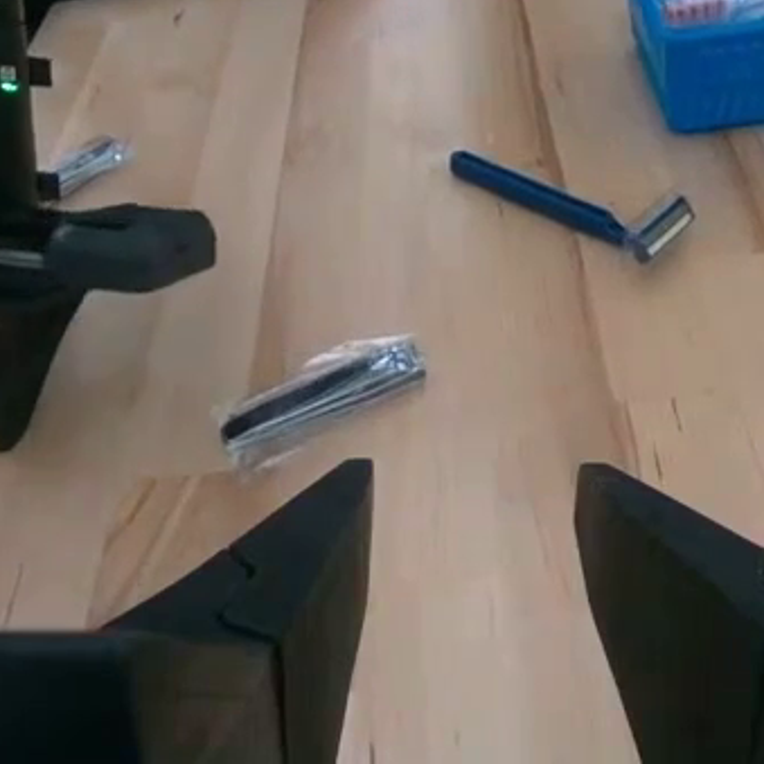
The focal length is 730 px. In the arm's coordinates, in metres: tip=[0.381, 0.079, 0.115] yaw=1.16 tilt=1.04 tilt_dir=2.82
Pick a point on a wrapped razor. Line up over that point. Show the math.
Wrapped razor: pixel (325, 393)
Going straight down, the gripper lands at: (525, 706)
Gap right in the picture ≈ -0.065 m
Gap up in the picture ≈ 0.108 m
Picture right, in the arm's axes = (cos(yaw), sin(yaw)) = (cos(1.16), sin(1.16)) = (0.399, 0.917)
Picture up, in the arm's axes = (-sin(yaw), cos(yaw)) = (-0.917, 0.399)
Move = gap right · picture right + gap up · picture up = -0.065 · (0.399, 0.917) + 0.108 · (-0.917, 0.399) = (-0.125, -0.017) m
New position = tip + move = (0.381, 0.079) + (-0.125, -0.017) = (0.256, 0.062) m
Length of the move = √((-0.125)² + (-0.017)²) = 0.126 m
Lined up before moving (within 0.02 m)? 0.126 ≥ 0.02, so no
